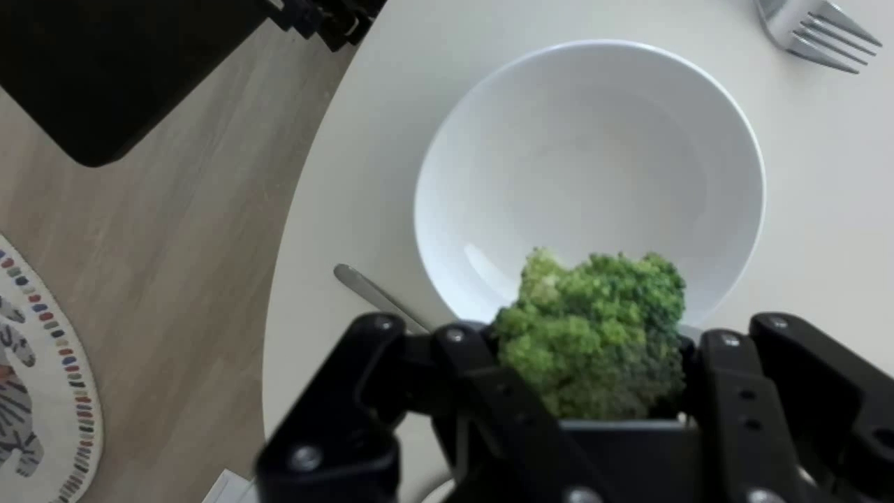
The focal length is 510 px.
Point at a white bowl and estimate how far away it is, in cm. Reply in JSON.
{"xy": [594, 154], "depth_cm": 30.7}
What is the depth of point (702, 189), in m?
0.29
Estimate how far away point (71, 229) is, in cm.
127.3
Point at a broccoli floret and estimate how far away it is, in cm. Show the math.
Position in the image: (584, 330)
Edges: (493, 331), (676, 337)
Size in pixels = √((676 - 493)² + (337 - 331)²) = 183 px
Actual size ≈ 4.4 cm
Distance from the camera = focal length × actual size / size in pixels = 510 × 4.4 / 183 = 12.3 cm
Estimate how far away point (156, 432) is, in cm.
149.8
